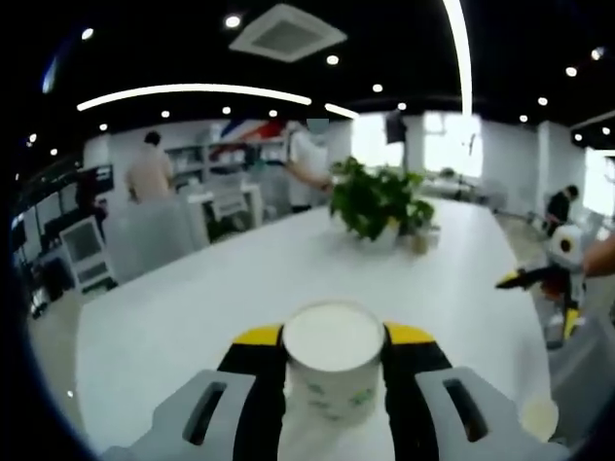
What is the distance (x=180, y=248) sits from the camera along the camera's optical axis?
0.782 meters

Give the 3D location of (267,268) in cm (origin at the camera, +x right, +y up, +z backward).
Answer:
(-13.0, -12.2, -64.8)

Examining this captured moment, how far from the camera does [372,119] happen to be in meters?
4.945

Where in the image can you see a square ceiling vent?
[286,30]

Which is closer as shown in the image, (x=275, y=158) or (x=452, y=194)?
(x=452, y=194)

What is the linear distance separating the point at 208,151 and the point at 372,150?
4.264m

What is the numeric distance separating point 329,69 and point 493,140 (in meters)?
4.043

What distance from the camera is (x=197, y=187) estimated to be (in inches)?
158.47

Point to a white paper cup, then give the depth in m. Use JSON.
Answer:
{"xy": [333, 372], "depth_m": 0.074}

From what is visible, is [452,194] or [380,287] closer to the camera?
[380,287]

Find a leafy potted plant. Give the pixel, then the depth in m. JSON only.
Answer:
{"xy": [377, 202], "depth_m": 0.575}

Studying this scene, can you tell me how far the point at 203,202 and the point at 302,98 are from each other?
10.063 ft

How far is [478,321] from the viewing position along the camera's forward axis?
0.310 meters

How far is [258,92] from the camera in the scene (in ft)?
10.471

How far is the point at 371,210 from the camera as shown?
0.612 m

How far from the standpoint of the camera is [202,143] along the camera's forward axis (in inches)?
168.62

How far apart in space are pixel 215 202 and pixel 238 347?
106.36 inches

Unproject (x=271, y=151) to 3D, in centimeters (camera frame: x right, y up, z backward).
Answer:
(-101.6, 214.2, -529.0)

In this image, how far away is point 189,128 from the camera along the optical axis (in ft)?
12.952

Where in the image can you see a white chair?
(83, 253)

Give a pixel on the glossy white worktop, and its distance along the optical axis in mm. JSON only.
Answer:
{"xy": [238, 280], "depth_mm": 588}

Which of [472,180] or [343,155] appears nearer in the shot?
[472,180]
